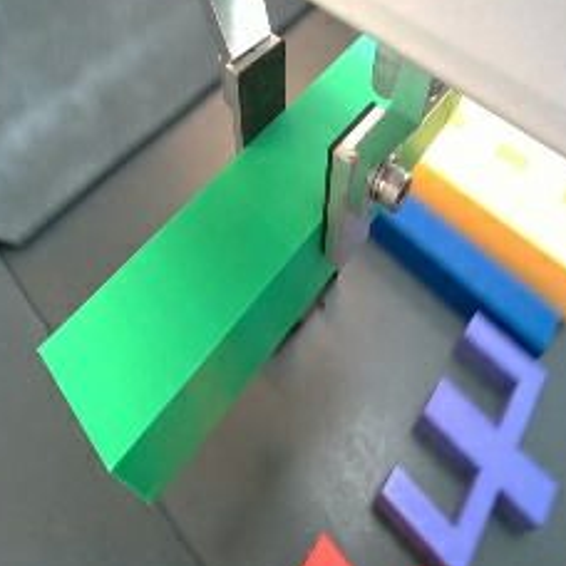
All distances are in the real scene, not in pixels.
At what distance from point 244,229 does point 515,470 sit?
29.3 cm

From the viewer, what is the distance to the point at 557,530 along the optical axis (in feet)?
1.025

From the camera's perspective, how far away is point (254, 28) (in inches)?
4.91

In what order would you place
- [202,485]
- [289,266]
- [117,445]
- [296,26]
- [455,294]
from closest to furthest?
1. [117,445]
2. [289,266]
3. [202,485]
4. [455,294]
5. [296,26]

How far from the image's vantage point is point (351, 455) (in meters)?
0.333

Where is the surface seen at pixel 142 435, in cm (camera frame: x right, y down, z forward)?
(-3.3, 2.7, 9.2)

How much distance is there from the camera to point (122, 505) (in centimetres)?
29.0

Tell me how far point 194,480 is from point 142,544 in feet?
0.181

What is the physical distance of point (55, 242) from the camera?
41.8 cm

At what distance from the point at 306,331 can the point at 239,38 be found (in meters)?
0.277

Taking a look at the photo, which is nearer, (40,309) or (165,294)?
(165,294)

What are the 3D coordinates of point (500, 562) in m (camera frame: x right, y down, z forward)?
(0.170, 0.164, 0.302)

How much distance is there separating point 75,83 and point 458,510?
497mm

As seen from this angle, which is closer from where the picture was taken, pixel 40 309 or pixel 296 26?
pixel 40 309

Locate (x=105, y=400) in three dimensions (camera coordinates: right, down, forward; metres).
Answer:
(-0.044, 0.022, 0.094)

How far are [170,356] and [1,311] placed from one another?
345mm

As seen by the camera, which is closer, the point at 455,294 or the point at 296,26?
the point at 455,294

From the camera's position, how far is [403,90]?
0.097 m

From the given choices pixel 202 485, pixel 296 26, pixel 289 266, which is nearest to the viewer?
pixel 289 266

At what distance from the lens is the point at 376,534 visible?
0.308 m

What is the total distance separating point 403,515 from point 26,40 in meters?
0.500

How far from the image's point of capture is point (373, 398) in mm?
355

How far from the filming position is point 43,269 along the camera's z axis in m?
0.403
